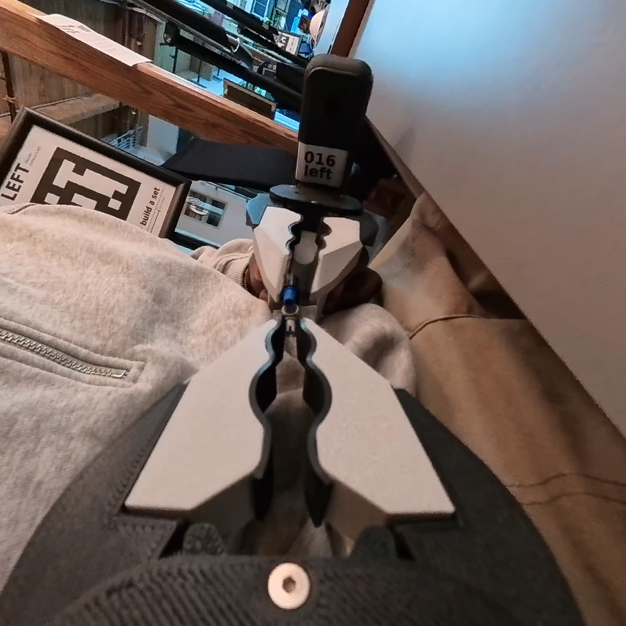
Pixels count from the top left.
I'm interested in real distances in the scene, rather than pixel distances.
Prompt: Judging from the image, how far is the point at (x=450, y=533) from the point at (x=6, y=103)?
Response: 5067 mm.

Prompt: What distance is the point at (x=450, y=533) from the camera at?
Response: 58 mm.

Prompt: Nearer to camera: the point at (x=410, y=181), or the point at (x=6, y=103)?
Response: The point at (x=410, y=181).

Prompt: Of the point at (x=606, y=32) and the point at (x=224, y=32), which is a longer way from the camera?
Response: The point at (x=224, y=32).

